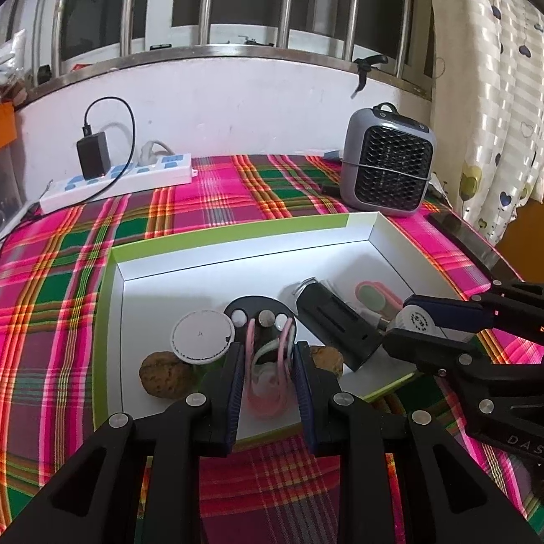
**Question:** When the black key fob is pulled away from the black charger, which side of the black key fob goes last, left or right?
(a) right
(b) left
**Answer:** (b) left

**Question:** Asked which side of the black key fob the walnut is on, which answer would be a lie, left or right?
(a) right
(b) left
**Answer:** (a) right

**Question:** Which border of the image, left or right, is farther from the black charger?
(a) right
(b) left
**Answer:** (a) right

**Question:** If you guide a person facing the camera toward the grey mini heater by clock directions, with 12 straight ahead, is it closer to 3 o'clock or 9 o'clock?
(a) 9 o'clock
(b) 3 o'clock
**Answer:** (a) 9 o'clock

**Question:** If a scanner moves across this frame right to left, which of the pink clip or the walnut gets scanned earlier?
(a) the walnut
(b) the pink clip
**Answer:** (b) the pink clip

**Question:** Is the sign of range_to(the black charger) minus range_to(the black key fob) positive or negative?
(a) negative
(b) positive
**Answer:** (b) positive

